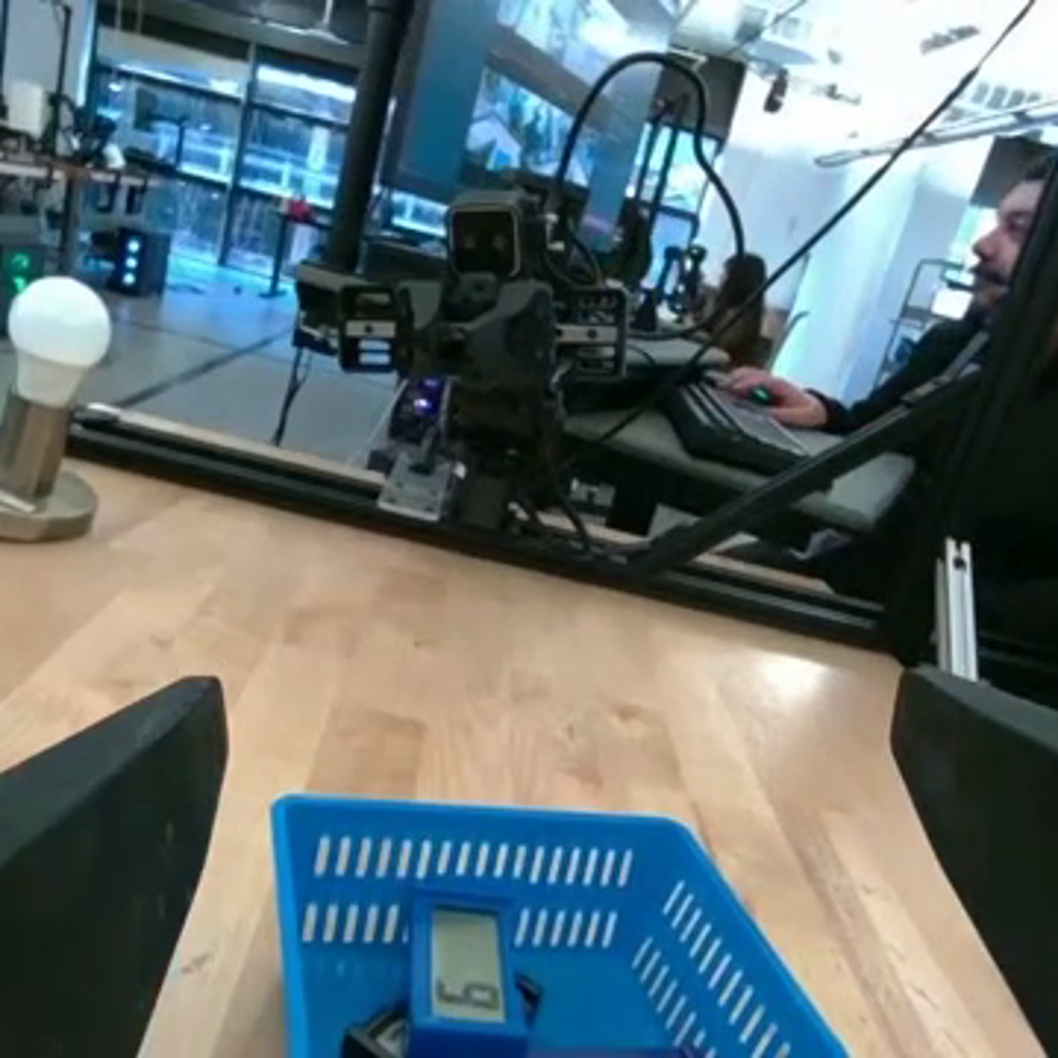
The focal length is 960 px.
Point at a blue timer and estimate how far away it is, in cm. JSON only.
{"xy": [465, 994], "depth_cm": 28.5}
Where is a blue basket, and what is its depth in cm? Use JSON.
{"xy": [648, 956], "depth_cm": 34.4}
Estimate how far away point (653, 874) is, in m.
0.346
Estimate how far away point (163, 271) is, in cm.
510.7
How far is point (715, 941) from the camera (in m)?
0.315
